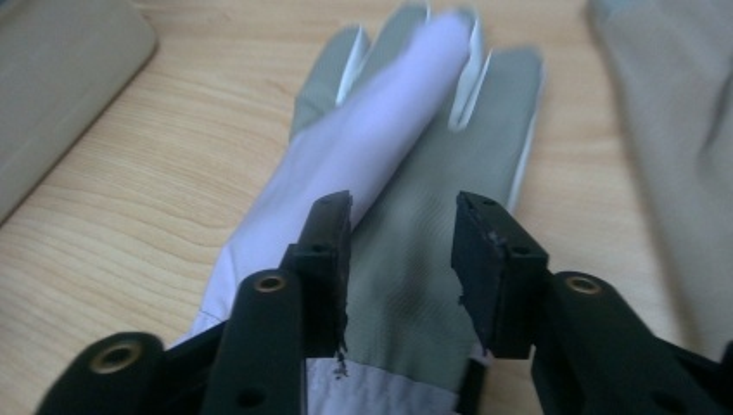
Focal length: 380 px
Is the spot at (586, 293) further back in the scene than the spot at (452, 113)? Yes or no?
No.
How far does the camera sit from the spot at (605, 121) in mm?
167 mm.
Estimate depth: the spot at (108, 76). Answer in mm.
249 mm.
Is the spot at (688, 168) less than 360 mm away from where the picture was taken? Yes or no?
Yes.
How far away does the spot at (616, 357) sit from the point where this was shot in mm?
51 mm.
At what distance from the camera does the spot at (490, 386) appear in mm?
127 mm.
